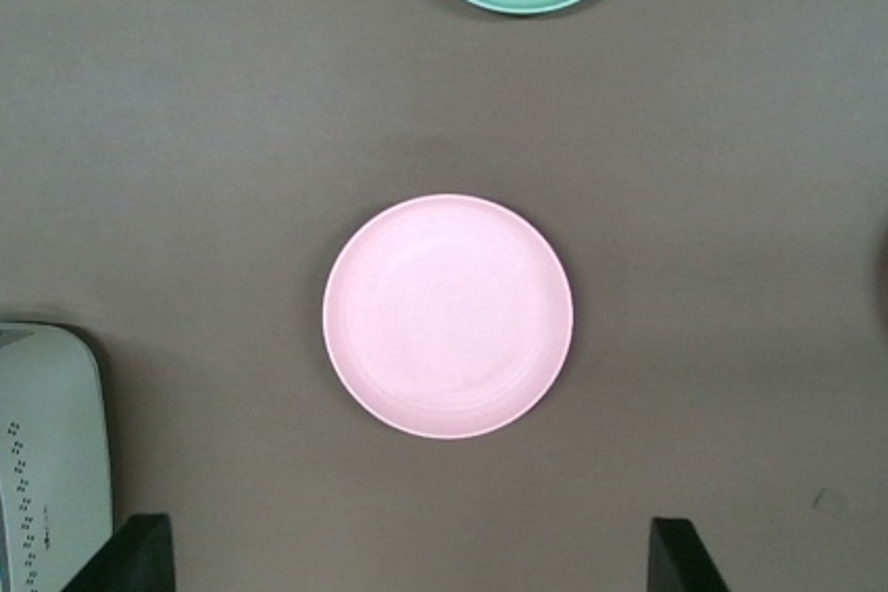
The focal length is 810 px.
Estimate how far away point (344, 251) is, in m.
0.637
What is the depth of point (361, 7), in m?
0.635
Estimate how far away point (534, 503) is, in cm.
68.0
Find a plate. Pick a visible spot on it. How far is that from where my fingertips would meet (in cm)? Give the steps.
Where the fingertips would meet: at (410, 566), depth ~ 16.4 cm
Plate: at (447, 294), depth ~ 65.7 cm
Ahead = object depth - fingertip depth = 65.7 - 16.4 = 49.3 cm
Right of the fingertips ~ -0.1 cm
Down from the fingertips ~ -3.5 cm
Distance = sqrt(ahead**2 + right**2 + down**2) = sqrt(49.3**2 + (-0.1)**2 + (-3.5)**2) = 49.4 cm
